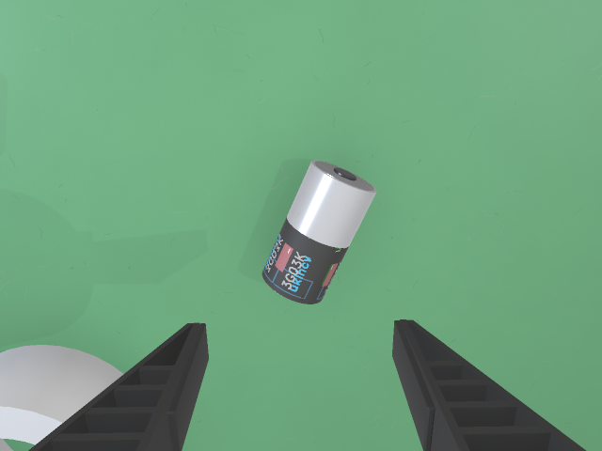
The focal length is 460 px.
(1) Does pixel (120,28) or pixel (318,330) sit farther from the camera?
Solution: Comparing pixel (120,28) with pixel (318,330), the object at greater depth is pixel (318,330).
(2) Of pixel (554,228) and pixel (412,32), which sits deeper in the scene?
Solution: Out of pixel (554,228) and pixel (412,32), the one further from the camera is pixel (554,228).
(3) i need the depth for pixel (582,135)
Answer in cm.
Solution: Pixel (582,135) has a depth from the camera of 22.1 centimeters.
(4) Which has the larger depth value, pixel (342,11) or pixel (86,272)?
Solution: As for pixel (342,11) and pixel (86,272), the farther away is pixel (86,272).
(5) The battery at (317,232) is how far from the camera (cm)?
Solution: The battery at (317,232) has a depth from the camera of 20.1 centimeters.
